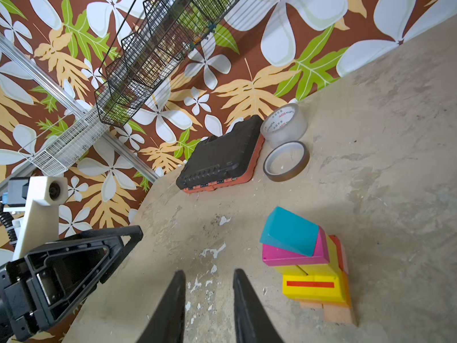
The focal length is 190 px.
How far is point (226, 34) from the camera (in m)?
0.506
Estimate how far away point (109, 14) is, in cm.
55.1
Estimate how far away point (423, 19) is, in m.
0.387
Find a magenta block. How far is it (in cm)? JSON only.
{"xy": [277, 257], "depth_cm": 19.2}
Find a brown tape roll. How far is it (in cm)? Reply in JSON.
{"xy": [288, 145], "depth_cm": 41.4}
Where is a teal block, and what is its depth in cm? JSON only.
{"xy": [290, 233], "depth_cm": 17.9}
